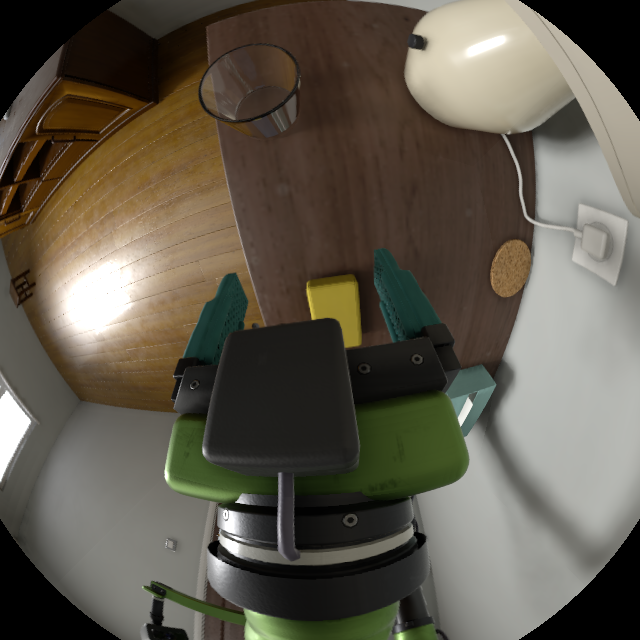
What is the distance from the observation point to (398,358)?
7.0 cm

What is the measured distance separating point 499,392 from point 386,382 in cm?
52.1

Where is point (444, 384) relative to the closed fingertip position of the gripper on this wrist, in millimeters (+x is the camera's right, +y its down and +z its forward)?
(48, 51, -94)

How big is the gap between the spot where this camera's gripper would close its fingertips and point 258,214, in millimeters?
134

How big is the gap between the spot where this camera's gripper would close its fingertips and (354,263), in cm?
13.1

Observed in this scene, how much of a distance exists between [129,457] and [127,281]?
5.216 feet

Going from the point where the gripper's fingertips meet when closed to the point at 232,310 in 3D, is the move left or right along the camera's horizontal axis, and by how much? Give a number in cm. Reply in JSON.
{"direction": "left", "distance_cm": 4.5}

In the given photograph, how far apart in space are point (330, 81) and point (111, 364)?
2.42m

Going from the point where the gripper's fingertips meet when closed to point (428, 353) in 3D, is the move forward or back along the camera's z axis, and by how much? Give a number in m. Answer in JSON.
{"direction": "back", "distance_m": 0.086}

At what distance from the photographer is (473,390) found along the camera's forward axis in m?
0.33

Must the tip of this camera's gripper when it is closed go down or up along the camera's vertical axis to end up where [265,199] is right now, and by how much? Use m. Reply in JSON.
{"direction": "up", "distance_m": 0.105}

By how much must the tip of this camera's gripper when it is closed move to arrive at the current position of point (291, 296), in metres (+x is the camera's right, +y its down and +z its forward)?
(-0.027, 0.000, 0.135)

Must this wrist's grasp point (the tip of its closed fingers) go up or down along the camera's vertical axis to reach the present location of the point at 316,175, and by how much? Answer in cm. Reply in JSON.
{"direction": "up", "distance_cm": 12.7}

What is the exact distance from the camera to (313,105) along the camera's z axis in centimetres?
16.8

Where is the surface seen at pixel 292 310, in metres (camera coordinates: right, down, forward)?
(-0.037, -0.013, 0.301)

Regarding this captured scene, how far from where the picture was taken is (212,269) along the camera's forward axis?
1070mm

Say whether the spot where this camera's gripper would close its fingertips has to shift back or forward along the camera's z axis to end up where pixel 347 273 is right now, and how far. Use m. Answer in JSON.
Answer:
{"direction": "forward", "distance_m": 0.121}

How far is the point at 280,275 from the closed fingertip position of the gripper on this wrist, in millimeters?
128

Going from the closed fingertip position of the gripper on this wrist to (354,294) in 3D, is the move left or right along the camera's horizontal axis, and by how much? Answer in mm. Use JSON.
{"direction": "right", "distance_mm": 49}

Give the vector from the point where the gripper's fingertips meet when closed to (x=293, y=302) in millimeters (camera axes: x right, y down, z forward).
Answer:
(-25, 8, 140)
